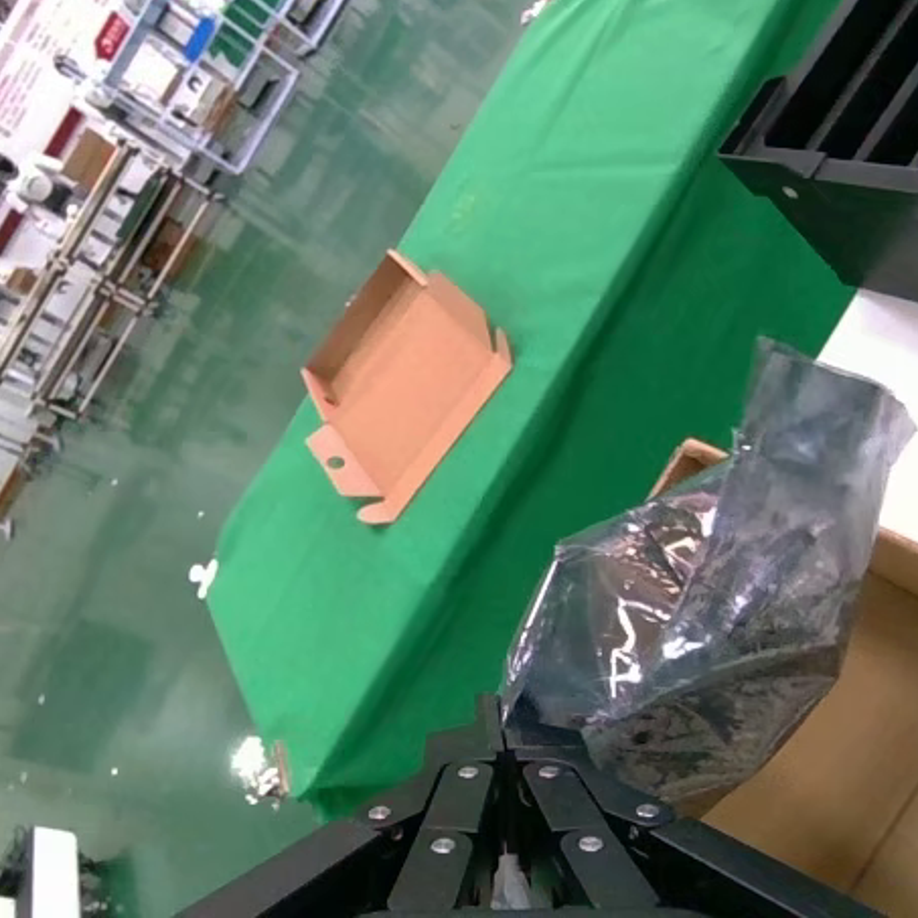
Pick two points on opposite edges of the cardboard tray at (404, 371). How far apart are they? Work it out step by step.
Physical span ≈ 29.5 cm
Opposite edges: (326, 472), (463, 294)
Span in pixels = √((463 - 326)² + (472 - 294)²) = 225 px
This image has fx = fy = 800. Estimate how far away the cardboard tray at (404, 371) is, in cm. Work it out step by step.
Distance = focal length × physical span / span in pixels = 800 × 29.5 / 225 = 104.9 cm
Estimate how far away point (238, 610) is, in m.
1.179
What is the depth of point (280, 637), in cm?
104.8
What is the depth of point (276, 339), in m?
4.410
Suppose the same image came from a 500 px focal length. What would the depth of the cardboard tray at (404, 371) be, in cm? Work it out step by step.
Distance = focal length × physical span / span in pixels = 500 × 29.5 / 225 = 65.6 cm
